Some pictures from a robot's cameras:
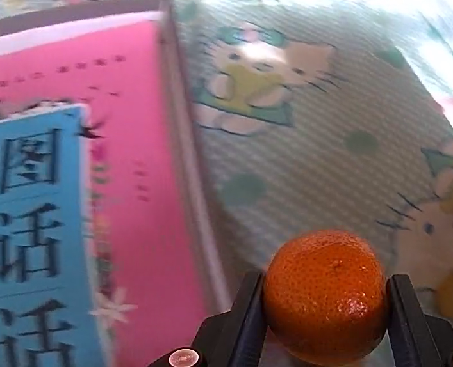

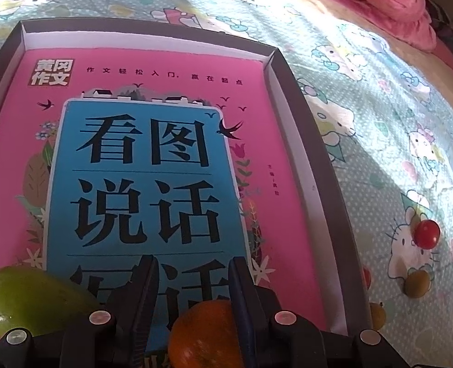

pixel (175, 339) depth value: 100 mm
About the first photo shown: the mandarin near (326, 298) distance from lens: 102 mm
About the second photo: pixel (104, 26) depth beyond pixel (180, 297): 48 mm
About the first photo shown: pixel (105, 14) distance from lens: 240 mm
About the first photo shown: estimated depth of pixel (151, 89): 231 mm
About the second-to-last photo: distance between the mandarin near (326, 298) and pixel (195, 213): 97 mm
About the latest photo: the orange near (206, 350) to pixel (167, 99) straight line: 166 mm
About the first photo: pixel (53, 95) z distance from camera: 226 mm
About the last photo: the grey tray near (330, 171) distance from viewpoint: 183 mm
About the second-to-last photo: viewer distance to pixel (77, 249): 178 mm
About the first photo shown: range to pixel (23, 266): 170 mm
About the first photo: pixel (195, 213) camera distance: 188 mm
